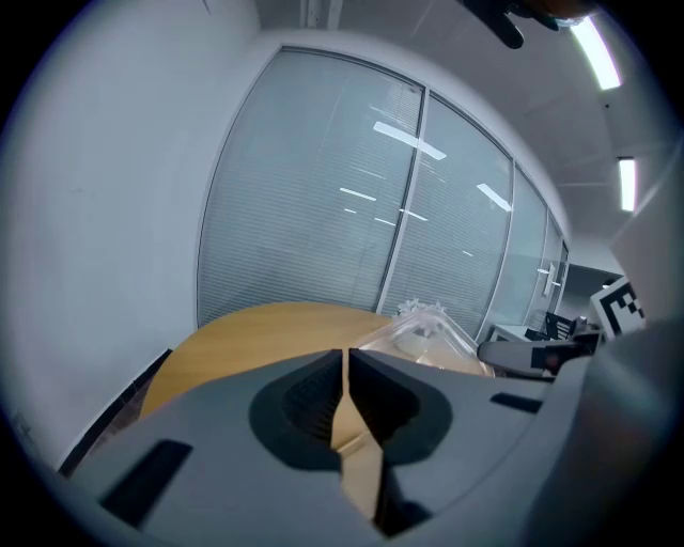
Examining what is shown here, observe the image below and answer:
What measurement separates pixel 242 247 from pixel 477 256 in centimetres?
155.2

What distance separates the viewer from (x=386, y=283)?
0.918 meters

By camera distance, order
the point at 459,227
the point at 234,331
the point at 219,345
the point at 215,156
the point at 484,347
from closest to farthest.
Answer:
1. the point at 484,347
2. the point at 219,345
3. the point at 234,331
4. the point at 215,156
5. the point at 459,227

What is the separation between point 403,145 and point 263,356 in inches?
46.22

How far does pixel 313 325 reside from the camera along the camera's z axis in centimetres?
56.7

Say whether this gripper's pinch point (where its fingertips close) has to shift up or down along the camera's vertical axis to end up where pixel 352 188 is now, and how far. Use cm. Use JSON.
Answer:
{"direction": "up", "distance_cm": 49.7}

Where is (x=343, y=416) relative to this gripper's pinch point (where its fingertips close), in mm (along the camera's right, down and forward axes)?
(-7, 209, 129)

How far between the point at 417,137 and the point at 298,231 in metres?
0.924

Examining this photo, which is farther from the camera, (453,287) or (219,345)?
(453,287)

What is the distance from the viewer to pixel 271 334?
43.6cm

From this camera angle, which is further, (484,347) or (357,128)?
(357,128)

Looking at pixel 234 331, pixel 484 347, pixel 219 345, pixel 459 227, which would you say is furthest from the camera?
pixel 459 227

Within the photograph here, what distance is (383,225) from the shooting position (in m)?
0.854

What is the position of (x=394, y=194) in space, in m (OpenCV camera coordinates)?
(0.288, -0.439, 0.827)

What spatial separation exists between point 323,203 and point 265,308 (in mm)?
564

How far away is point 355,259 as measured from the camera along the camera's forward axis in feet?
2.838

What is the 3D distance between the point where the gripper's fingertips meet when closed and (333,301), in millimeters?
791

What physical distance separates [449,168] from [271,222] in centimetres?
114.5

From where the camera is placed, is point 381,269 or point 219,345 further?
point 381,269

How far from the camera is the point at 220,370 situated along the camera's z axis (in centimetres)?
25.1

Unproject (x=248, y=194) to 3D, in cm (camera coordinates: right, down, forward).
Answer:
(-47.8, -39.7, 70.0)

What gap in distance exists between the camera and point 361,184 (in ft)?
2.577

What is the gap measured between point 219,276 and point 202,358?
25.32 inches

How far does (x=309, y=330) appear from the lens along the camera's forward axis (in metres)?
0.521

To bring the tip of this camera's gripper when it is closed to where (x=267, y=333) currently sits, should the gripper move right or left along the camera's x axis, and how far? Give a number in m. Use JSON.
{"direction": "left", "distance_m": 0.230}

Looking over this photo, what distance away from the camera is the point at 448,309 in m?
1.053

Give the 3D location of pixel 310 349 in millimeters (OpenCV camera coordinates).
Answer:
(-91, 213, 419)
